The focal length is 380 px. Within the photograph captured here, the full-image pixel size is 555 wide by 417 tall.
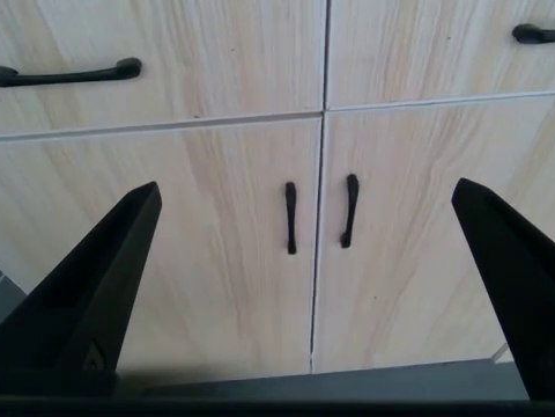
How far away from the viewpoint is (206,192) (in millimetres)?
443

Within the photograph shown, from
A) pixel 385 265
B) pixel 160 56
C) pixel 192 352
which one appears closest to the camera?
pixel 160 56

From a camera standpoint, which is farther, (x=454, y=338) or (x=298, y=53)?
(x=454, y=338)

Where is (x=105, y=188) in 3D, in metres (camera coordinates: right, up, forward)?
(-0.193, 0.023, 0.423)

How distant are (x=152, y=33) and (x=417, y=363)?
1035mm

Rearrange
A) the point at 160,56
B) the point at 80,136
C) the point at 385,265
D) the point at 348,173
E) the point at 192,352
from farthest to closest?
the point at 192,352
the point at 385,265
the point at 348,173
the point at 80,136
the point at 160,56

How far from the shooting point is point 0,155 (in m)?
0.376

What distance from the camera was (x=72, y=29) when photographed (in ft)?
0.956

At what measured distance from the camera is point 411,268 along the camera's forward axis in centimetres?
63.4

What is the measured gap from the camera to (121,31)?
0.296 m

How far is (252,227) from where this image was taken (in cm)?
50.1

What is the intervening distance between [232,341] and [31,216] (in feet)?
1.546

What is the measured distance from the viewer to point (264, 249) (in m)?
0.543

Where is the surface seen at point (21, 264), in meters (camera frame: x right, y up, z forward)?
(-0.355, -0.078, 0.522)

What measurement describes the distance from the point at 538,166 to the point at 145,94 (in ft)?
1.611

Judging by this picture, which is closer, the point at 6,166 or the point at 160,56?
the point at 160,56

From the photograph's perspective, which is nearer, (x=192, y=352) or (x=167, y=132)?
(x=167, y=132)

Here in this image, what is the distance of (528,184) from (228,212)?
1.364 ft

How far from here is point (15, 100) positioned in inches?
13.06

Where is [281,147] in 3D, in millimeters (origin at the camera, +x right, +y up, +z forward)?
(4, 65, 402)

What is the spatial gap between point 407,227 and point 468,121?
0.596ft

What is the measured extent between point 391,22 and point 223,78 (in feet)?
0.501

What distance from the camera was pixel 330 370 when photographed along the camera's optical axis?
0.984 meters
